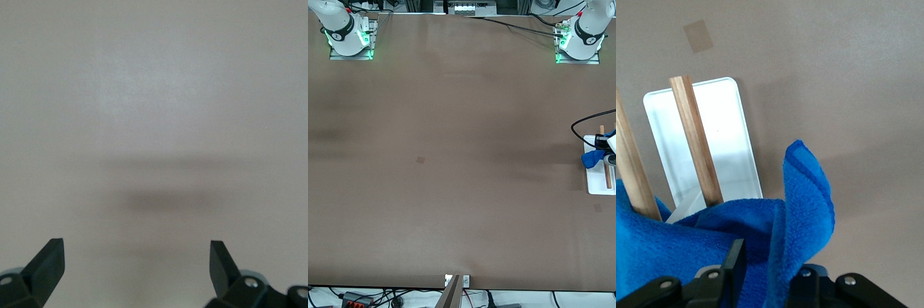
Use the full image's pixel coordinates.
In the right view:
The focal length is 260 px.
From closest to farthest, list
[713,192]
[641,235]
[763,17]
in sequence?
1. [641,235]
2. [713,192]
3. [763,17]

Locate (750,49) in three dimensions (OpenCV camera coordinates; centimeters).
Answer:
(-2.1, -11.6, 28.7)

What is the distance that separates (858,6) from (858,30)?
2.4 centimetres

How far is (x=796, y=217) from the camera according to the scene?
13.1 cm

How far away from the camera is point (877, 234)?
1.118ft

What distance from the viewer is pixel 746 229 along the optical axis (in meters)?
0.173

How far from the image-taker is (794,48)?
0.943 ft

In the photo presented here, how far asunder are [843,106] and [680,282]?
25.3cm

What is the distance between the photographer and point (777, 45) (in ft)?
0.939

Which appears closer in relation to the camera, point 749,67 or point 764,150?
point 749,67

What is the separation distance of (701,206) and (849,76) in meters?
0.219

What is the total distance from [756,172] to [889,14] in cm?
23.5

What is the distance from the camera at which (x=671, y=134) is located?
0.998ft

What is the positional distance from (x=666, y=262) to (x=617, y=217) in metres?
0.048

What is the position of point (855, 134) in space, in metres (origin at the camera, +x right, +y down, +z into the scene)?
(0.105, -0.024, 0.310)

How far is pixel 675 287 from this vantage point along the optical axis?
110 mm

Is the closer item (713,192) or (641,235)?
(641,235)

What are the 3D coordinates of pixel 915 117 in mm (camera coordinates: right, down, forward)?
(178, -45, 306)

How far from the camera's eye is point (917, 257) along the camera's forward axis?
349 millimetres

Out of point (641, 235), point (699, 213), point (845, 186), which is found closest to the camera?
point (641, 235)

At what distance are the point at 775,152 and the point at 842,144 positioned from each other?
0.083 meters

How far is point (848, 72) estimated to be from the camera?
293 mm

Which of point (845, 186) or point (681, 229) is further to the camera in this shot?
point (845, 186)
